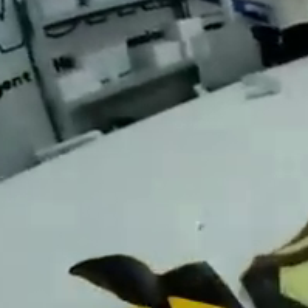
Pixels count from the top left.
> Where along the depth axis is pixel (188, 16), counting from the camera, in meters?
That's 2.925 meters.
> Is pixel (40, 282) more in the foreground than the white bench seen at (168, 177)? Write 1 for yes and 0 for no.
1
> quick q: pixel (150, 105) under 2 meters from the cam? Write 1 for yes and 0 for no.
0
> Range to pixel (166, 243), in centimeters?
Around 48.9 centimeters.
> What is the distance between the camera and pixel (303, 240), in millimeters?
Somewhere near 398 millimeters.
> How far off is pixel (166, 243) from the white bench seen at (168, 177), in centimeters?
The distance is about 21.6 centimeters.
